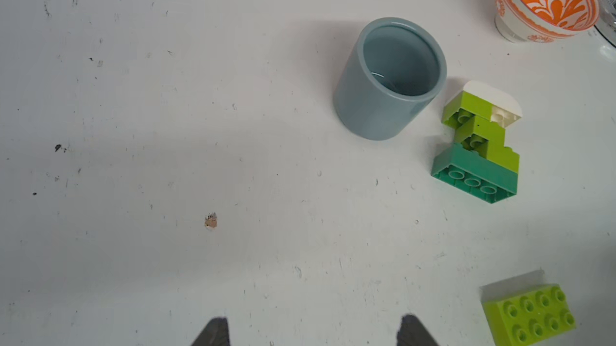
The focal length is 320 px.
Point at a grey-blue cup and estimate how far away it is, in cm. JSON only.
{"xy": [393, 76], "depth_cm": 31.3}
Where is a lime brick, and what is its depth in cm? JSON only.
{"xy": [529, 317], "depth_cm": 25.7}
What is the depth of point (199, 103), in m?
0.29
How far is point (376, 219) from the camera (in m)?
0.28
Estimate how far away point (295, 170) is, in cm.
28.4
